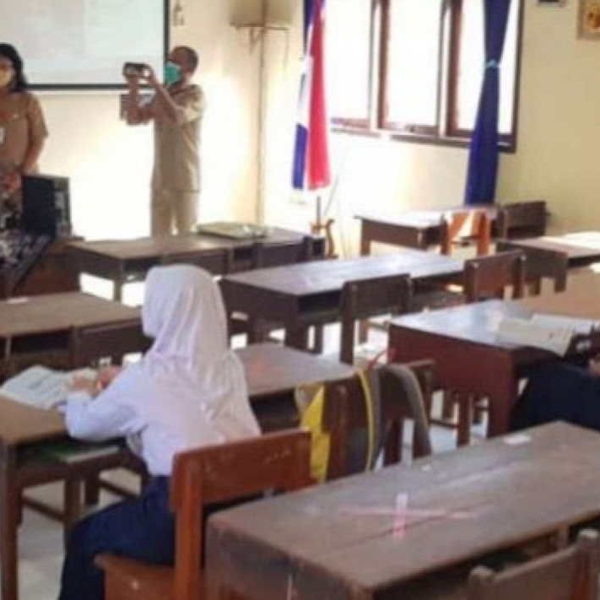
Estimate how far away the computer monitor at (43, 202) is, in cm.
682.0
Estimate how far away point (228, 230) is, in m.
7.086
